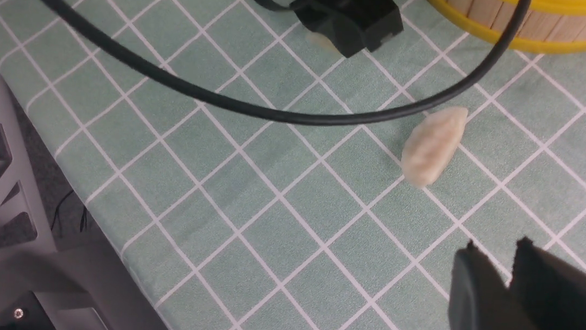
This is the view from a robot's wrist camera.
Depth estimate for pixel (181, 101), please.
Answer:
38.5 cm
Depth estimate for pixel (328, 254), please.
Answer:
34.1 cm
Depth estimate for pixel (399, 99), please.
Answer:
36.1 cm
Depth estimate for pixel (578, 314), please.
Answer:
8.3 cm
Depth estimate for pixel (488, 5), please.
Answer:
32.5 cm
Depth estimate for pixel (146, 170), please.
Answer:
37.6 cm
